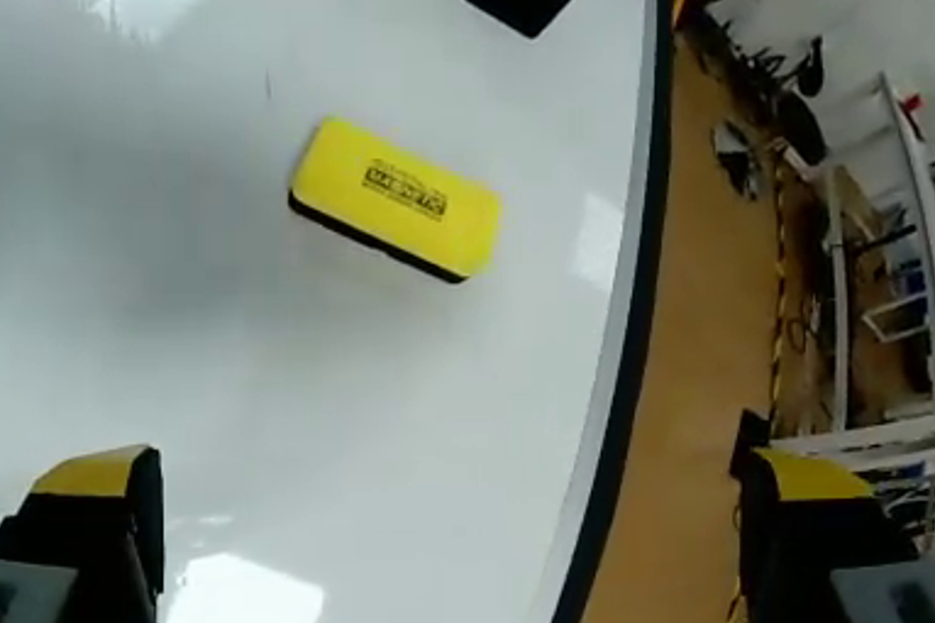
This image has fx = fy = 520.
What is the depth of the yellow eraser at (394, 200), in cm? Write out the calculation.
Actual size ≈ 10.8 cm
Endpoints: (305, 159), (493, 247)
Size in pixels = sqrt((493 - 305)^2 + (247 - 159)^2) = 208 px
Distance = focal length * actual size / size in pixels = 520 * 10.8 / 208 = 27.0 cm
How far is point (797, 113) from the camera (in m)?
1.58
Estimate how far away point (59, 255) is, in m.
0.20
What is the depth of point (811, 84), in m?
1.43
